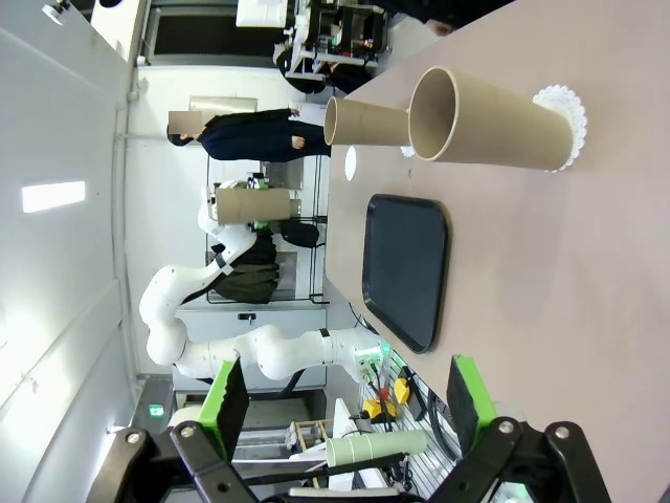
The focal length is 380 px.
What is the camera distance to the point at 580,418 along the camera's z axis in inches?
11.99

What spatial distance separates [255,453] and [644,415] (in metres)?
4.297

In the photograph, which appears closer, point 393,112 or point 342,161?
point 393,112

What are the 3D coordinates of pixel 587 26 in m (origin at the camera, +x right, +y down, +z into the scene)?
(0.258, -0.240, 0.269)

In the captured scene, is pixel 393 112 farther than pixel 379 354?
No

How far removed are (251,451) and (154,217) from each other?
9.591 ft

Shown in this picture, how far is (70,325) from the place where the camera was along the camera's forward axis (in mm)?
2608

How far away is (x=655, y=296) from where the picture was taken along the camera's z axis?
0.235m

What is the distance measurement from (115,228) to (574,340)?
4338mm

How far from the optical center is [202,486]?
8.1 cm

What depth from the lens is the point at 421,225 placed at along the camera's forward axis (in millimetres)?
645

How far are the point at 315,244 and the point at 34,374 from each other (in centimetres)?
321.0

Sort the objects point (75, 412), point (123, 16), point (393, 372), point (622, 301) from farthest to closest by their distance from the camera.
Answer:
point (123, 16) > point (75, 412) > point (393, 372) > point (622, 301)

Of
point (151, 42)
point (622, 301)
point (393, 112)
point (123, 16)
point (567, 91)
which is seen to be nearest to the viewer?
point (622, 301)

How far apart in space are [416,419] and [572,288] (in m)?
0.715

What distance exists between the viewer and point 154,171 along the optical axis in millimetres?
3941

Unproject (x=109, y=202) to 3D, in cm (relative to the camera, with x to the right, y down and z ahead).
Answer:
(-241.0, -62.1, 348.2)

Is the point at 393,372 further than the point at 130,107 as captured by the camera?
No

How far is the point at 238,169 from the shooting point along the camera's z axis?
163.17 inches

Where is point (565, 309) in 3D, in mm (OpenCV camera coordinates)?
(239, 50, 341)

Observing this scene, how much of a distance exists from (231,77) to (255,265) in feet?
7.248

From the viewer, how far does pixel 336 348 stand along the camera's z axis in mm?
1136

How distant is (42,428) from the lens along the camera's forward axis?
6.139 ft
